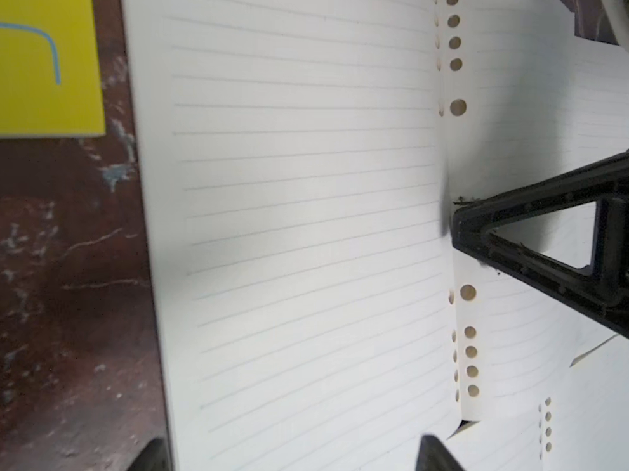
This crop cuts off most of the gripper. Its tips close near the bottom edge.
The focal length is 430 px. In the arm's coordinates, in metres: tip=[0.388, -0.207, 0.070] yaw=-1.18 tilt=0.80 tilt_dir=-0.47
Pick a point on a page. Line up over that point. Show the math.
Page: pixel (282, 51)
Spot straight below the gripper: (193, 386)
Error right in the picture ≈ 0.033 m
Error up in the picture ≈ 0.106 m
Picture right, in the arm's axes = (cos(yaw), sin(yaw)) = (cos(-1.18), sin(-1.18)) = (0.381, -0.925)
Picture up, in the arm's axes = (-sin(yaw), cos(yaw)) = (0.925, 0.381)
Move = error right * picture right + error up * picture up = 0.033 * (0.381, -0.925) + 0.106 * (0.925, 0.381) = (0.111, 0.010) m
Goal = tip + move = (0.388, -0.207) + (0.111, 0.010) = (0.499, -0.197) m
Distance to move = sqrt(0.111^2 + 0.010^2) = 0.111 m
Lined up to begin with (within 0.02 m)? 0.111 >= 0.02, so no
